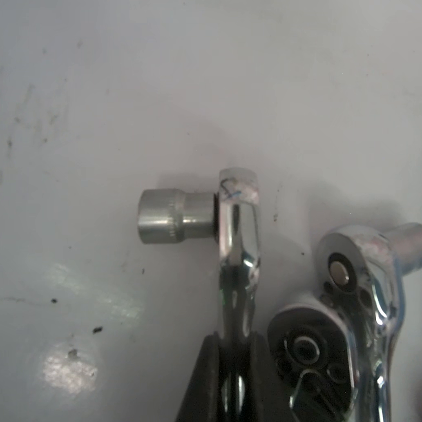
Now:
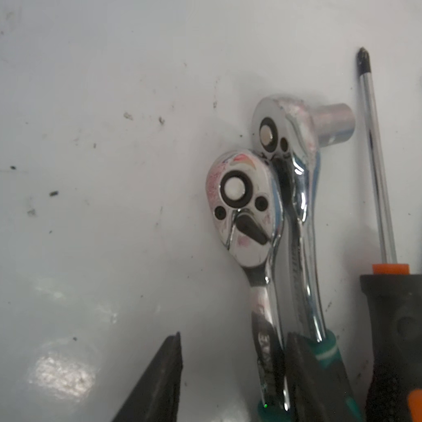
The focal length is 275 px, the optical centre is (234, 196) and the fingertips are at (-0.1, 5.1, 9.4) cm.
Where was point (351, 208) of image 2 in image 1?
[420, 335]
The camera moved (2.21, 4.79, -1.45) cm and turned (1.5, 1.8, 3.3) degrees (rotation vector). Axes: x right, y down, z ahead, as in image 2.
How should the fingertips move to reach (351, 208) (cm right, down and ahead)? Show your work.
Match in image 1: (420, 335)
Lens distortion: small
With the camera's turn undone = (420, 335) rotated by (-1.5, -1.8, -3.3) degrees = (418, 330)
Disparity in y = 330 - 208 = 122 px
Pixels from centre = 330 - 196 = 134 px
Depth = (focal length * move down - pixels from centre * move ahead) / disparity = (275 * 4.79 - 134 * (-1.45)) / 122 = (1317.25 - (-194.3)) / 122 = 1511.55 / 122 = 12.4 cm
Right of the camera = (x - centre x) * depth / focal length = (351 - 234) * 12.4 / 275 = 5.3 cm
Down from the camera = (y - centre y) * depth / focal length = (208 - 196) * 12.4 / 275 = 0.5 cm
Offset = (right, down, depth) - fingertips = (5.3, 0.5, 12.4) - (-0.1, 5.1, 9.4) = (5.4, -4.6, 3.0) cm
Between the fingers? no
